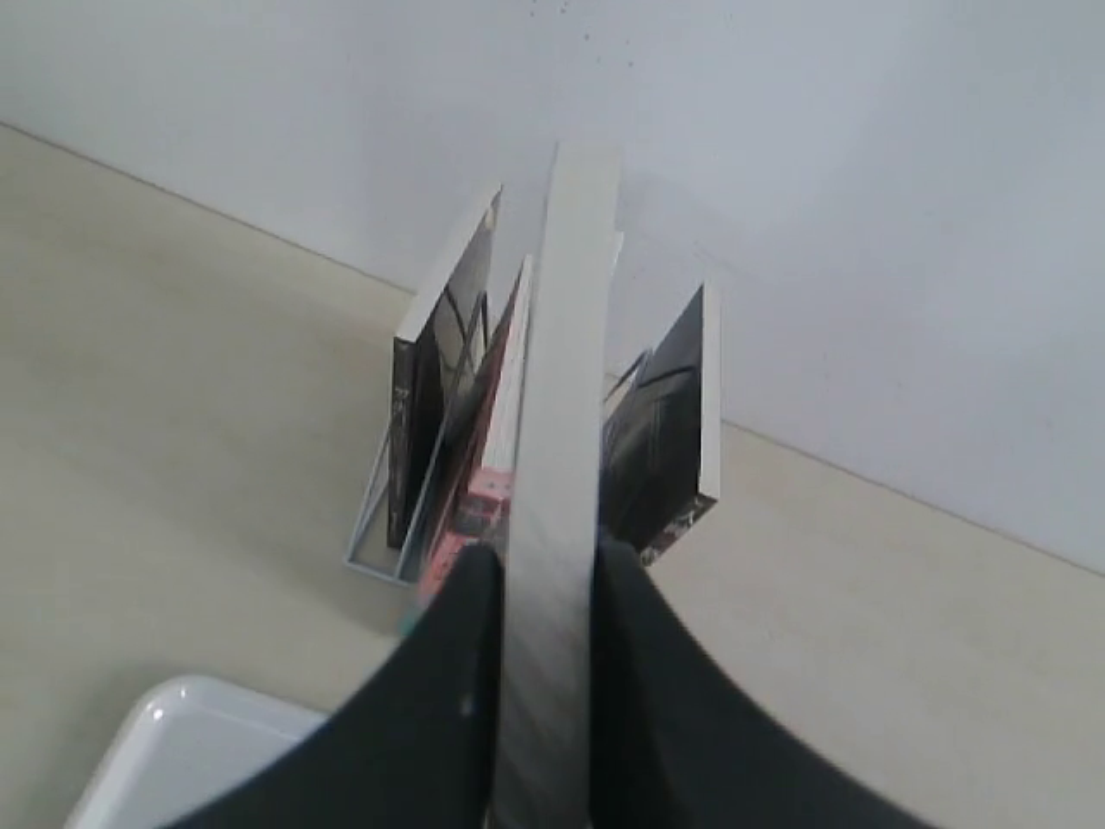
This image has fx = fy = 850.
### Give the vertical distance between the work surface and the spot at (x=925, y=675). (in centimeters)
0.0 centimeters

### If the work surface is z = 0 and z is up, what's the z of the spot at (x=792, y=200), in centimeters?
21.3 centimeters

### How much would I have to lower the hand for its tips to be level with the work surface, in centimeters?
40.7 centimeters

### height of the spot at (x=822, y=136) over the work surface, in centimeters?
26.1 centimeters

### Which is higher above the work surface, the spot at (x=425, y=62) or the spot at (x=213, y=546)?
The spot at (x=425, y=62)

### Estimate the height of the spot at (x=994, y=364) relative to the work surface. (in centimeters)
15.3 centimeters

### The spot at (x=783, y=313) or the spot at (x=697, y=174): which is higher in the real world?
The spot at (x=697, y=174)

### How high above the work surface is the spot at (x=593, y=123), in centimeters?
21.2 centimeters

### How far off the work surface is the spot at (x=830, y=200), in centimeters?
22.3 centimeters

